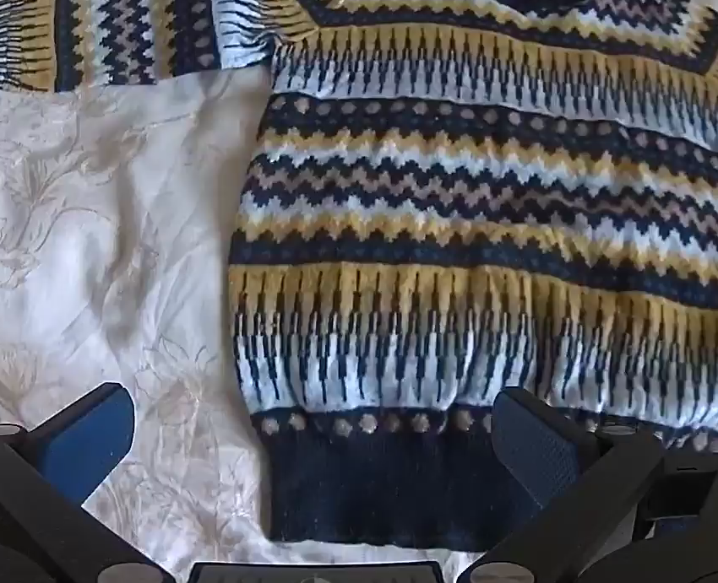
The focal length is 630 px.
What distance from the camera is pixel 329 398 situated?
0.350 metres

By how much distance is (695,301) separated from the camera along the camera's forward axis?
14.42 inches

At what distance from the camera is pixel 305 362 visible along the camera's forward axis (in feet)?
1.154

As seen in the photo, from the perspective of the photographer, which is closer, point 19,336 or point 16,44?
point 19,336

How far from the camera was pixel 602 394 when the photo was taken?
1.110ft

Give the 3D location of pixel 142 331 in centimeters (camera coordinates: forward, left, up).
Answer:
(36.5, 13.0, -2.6)

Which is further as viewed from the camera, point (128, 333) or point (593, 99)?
point (593, 99)

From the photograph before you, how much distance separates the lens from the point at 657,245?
0.374m

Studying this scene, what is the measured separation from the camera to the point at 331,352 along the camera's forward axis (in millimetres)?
353

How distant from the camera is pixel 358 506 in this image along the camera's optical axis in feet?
1.131

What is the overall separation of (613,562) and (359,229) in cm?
31.3

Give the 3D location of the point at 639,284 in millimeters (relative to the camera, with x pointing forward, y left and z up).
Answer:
(366, -175, 2)

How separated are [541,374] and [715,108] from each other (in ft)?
0.914

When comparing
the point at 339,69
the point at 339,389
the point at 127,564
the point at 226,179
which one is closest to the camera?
the point at 127,564

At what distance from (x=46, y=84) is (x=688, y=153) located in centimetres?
49.2

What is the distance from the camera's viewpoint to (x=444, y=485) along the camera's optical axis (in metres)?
0.343

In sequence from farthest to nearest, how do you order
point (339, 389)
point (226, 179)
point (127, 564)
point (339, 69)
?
point (339, 69)
point (226, 179)
point (339, 389)
point (127, 564)

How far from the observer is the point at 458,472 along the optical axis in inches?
13.52

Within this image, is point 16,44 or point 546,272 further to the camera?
point 16,44

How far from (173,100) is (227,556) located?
1.027 ft

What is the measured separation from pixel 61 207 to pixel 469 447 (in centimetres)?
29.2

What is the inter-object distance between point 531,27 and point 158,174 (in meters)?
0.316

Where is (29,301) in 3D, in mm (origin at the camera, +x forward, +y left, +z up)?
(363, 209, -9)
